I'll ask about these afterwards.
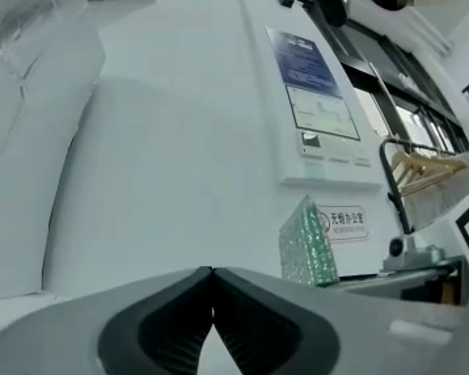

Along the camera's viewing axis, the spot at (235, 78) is twenty-seven inches out.
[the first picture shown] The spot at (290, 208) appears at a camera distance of twenty-two inches.
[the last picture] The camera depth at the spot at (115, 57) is twenty-two inches.
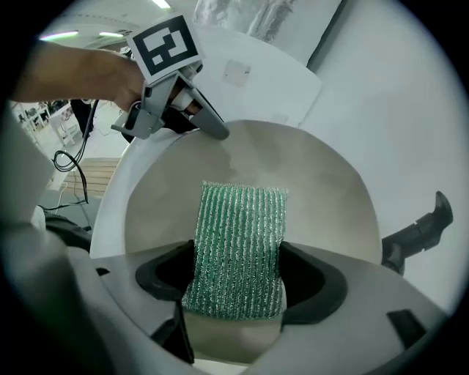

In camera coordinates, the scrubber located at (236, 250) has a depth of three inches.
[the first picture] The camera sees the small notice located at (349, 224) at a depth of twenty-three inches.
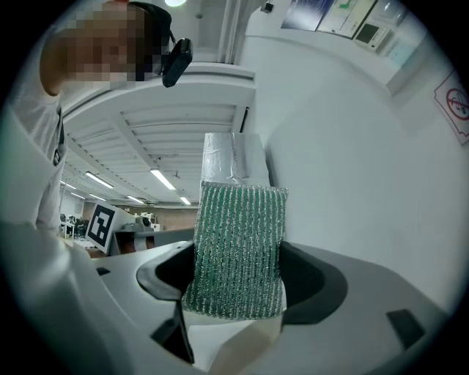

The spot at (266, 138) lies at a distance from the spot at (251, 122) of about eighteen inches.
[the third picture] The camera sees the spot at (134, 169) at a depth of eighty-seven inches.
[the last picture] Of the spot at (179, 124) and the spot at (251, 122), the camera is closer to the spot at (251, 122).
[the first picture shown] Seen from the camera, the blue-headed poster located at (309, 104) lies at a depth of twenty-seven inches.
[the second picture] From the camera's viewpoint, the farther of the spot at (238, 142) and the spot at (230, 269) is the spot at (238, 142).
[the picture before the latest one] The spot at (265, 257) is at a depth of three inches.
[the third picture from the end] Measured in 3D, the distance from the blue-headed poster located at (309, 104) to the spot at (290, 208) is sixteen inches.
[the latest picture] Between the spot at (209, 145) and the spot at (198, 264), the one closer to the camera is the spot at (198, 264).
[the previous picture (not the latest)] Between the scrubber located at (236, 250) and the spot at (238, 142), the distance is seven inches.
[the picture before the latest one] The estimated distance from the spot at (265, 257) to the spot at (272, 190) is two inches.
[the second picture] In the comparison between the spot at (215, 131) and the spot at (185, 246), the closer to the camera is the spot at (185, 246).
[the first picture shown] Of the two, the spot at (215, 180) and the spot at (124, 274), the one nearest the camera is the spot at (124, 274).
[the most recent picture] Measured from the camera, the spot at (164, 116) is fifty inches away.
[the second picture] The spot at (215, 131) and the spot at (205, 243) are six inches apart.
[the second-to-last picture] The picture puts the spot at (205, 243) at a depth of three inches.
